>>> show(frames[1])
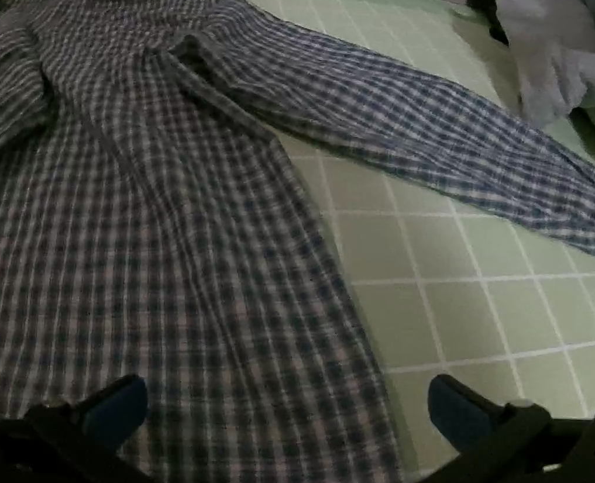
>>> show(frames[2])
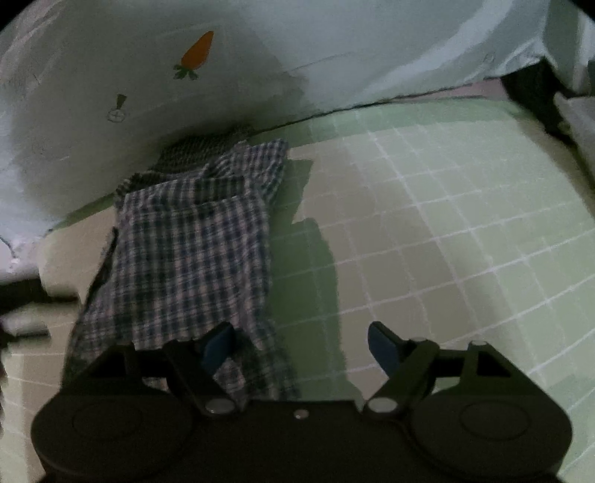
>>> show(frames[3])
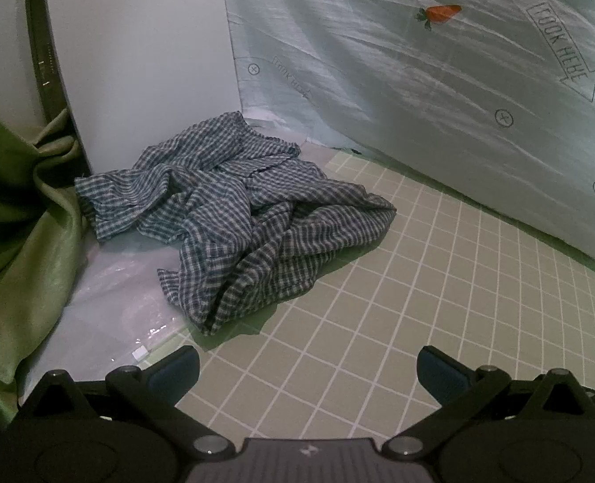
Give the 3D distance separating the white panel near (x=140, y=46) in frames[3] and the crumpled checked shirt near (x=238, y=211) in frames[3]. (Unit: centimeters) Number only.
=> 35.0
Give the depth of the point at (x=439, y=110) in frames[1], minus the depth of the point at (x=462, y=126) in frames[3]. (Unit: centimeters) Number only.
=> -13.8
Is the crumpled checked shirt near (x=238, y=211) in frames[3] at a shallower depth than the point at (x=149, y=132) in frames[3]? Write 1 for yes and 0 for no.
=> 1
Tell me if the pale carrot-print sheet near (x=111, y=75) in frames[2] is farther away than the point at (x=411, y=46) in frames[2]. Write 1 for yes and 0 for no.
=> 0
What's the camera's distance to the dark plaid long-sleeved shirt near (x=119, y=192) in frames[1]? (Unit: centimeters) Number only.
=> 22.9
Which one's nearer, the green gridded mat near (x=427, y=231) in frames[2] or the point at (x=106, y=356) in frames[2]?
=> point at (x=106, y=356) in frames[2]
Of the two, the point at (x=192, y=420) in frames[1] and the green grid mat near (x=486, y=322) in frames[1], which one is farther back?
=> green grid mat near (x=486, y=322) in frames[1]
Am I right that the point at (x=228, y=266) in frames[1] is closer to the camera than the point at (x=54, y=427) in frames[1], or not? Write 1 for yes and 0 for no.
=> 0
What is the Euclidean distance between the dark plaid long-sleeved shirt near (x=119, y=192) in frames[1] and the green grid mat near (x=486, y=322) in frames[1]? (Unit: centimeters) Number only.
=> 20.5
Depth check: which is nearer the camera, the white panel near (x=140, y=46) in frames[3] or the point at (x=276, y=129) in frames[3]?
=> white panel near (x=140, y=46) in frames[3]
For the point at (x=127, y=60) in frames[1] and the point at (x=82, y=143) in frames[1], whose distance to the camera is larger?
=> point at (x=127, y=60) in frames[1]
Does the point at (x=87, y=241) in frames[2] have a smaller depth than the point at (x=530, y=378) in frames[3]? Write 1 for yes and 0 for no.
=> 0
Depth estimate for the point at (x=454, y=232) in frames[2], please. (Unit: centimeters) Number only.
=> 22.2
